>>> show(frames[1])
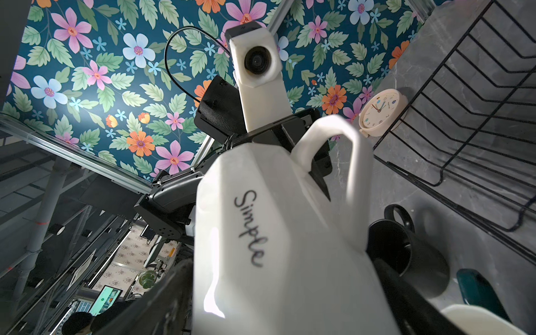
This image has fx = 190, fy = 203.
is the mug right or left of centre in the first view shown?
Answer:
Right.
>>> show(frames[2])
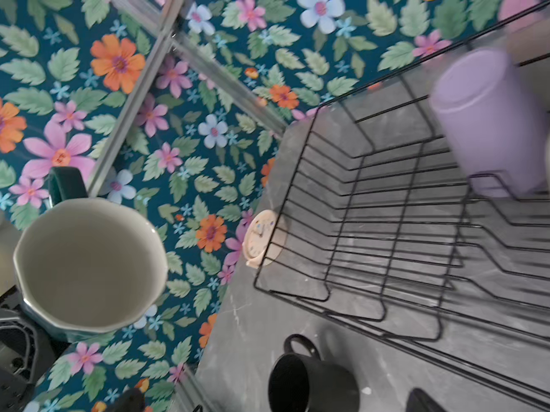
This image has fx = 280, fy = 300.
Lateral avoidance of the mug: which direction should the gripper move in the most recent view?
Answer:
Right.
